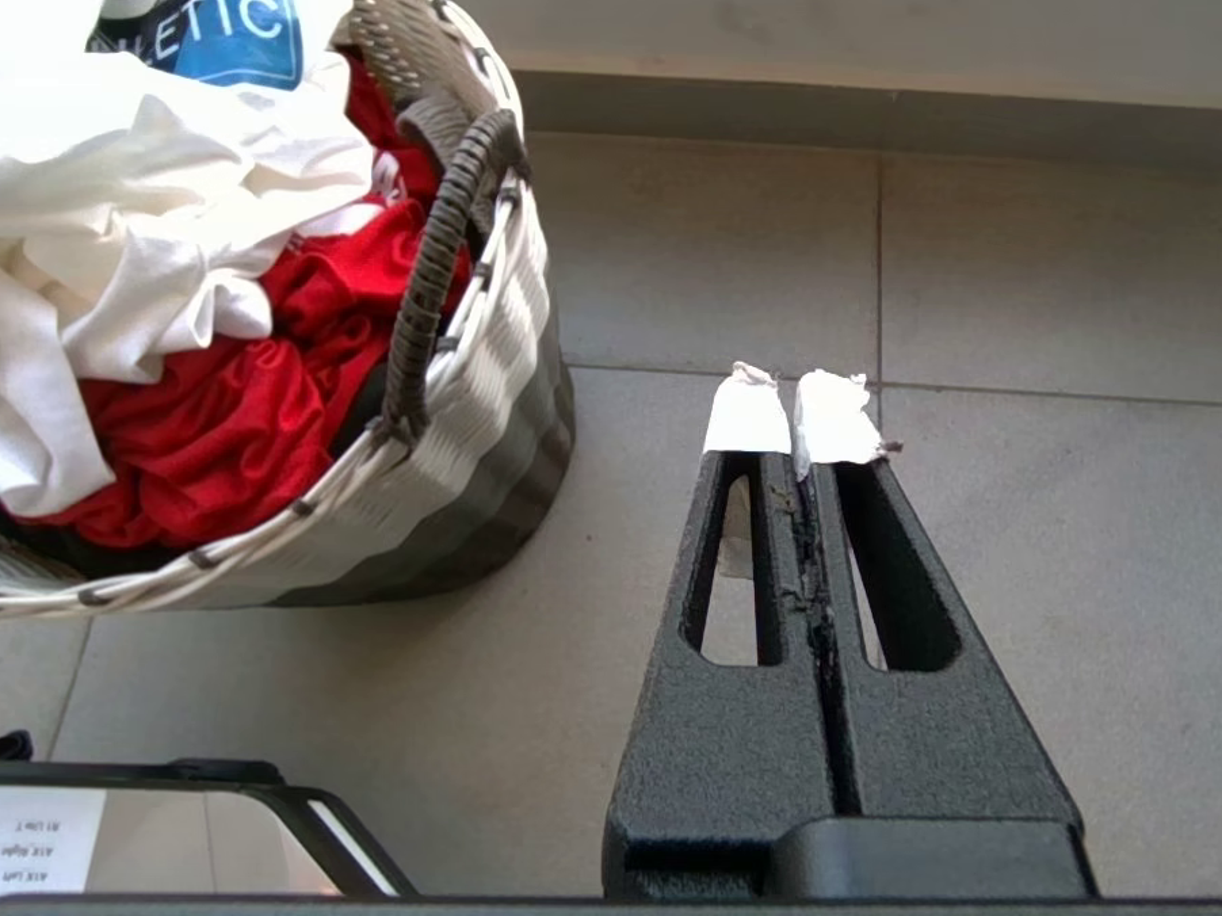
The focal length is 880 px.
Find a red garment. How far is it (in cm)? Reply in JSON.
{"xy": [212, 436], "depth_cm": 32.6}
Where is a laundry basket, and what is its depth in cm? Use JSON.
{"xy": [422, 511], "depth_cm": 42.4}
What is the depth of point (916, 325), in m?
0.688
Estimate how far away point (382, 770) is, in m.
0.618
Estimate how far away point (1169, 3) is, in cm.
61.9
